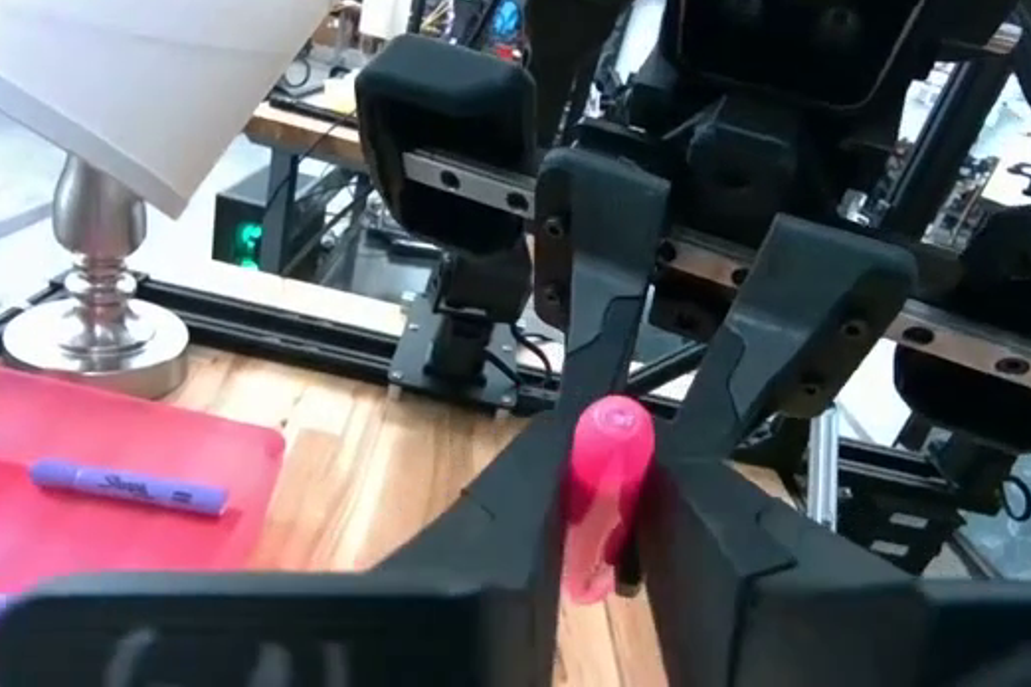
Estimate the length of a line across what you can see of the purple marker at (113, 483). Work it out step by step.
Actual span: about 12.0 cm
Opposite edges: (28, 469), (223, 503)
Apparent span = sqrt((223 - 28)^2 + (503 - 469)^2) = 198 px
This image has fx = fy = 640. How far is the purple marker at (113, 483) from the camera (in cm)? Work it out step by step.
Depth = focal length * actual span / apparent span = 640 * 12.0 / 198 = 38.8 cm
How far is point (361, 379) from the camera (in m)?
0.632
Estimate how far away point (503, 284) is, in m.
0.590
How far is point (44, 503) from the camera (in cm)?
40.3
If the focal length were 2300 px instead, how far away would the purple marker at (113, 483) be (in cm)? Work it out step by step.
Depth = focal length * actual span / apparent span = 2300 * 12.0 / 198 = 139.4 cm
